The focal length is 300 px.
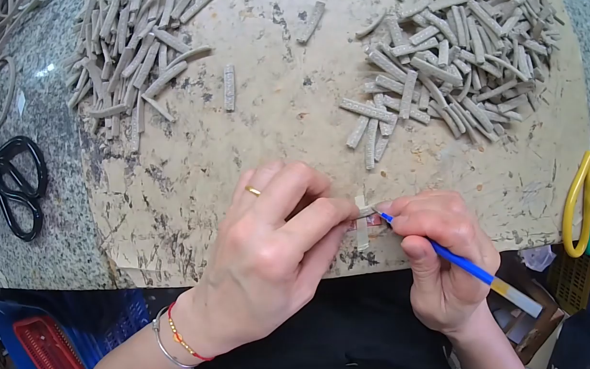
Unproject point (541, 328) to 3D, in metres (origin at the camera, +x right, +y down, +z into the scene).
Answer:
(0.613, 0.342, 0.479)

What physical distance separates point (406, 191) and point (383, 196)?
1.8cm

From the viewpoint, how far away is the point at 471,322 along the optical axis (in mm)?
183

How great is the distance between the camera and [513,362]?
0.648ft

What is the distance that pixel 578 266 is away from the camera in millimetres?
714

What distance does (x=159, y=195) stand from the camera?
205mm

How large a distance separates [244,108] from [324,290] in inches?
7.98

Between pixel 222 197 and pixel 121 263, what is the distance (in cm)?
10.9

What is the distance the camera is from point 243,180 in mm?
179

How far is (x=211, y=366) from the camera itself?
27.0cm

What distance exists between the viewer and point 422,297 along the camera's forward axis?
0.525 feet

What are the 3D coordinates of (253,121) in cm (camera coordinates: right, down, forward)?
(-2.8, -4.3, 19.7)

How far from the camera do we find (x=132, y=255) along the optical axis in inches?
8.32

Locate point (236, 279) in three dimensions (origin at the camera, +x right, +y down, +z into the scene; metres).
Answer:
(-0.031, 0.049, 0.148)

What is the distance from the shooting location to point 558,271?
0.83 m
